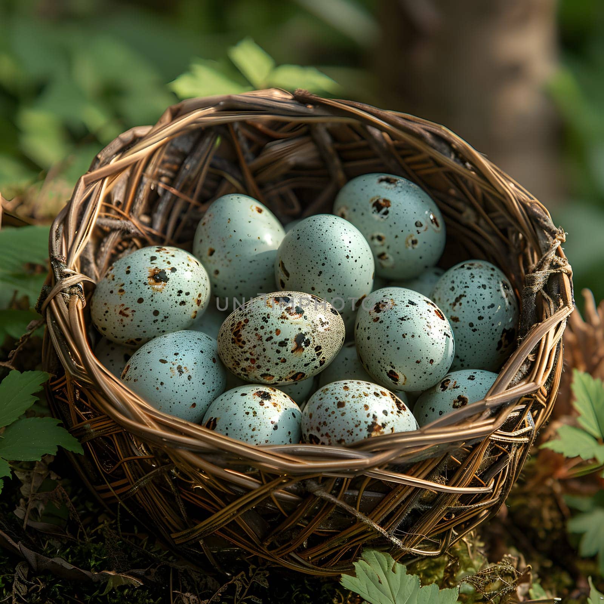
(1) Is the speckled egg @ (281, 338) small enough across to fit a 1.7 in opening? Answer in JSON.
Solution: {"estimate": true}
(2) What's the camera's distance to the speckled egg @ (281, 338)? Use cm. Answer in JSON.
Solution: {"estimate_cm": 22}
